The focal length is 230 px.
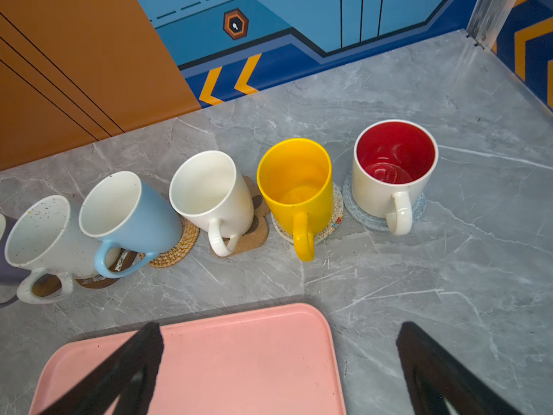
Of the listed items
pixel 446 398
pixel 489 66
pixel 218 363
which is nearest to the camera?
pixel 446 398

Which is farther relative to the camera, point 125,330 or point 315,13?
point 315,13

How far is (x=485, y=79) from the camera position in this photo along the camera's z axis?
0.360 m

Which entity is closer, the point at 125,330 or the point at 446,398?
the point at 446,398

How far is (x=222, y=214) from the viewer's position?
258mm

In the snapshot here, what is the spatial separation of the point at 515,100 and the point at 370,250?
12.26 inches

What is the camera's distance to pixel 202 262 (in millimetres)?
347

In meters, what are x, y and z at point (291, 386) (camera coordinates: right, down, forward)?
(0.017, 0.178, 0.253)

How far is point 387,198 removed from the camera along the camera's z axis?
249 mm

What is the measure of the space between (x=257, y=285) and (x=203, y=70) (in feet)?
1.331

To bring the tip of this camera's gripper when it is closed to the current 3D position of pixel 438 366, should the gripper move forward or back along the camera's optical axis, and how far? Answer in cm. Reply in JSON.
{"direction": "back", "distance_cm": 2.5}

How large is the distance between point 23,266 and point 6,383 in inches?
7.48

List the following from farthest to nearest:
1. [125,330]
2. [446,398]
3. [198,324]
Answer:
[125,330] > [198,324] > [446,398]

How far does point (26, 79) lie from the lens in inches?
17.55

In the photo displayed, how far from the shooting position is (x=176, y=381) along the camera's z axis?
0.932 feet

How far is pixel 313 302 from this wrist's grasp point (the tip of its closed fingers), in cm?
20.4

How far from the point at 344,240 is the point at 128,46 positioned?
484 millimetres

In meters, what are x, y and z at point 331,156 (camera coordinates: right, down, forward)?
(0.090, -0.078, 0.370)

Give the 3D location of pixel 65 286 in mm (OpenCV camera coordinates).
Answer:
(-276, 96, 317)

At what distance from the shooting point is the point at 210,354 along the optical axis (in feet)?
0.942

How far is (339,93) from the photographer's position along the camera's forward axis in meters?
0.425

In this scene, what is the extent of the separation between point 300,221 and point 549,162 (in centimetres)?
33.3

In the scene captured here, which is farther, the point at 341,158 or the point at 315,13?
the point at 315,13

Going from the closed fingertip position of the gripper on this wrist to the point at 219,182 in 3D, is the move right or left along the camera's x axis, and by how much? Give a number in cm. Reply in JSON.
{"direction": "left", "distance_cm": 7.6}

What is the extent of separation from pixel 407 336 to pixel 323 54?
508mm

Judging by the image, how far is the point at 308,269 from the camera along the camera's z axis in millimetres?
304

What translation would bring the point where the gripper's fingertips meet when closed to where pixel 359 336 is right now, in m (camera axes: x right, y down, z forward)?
(0.091, 0.085, 0.162)
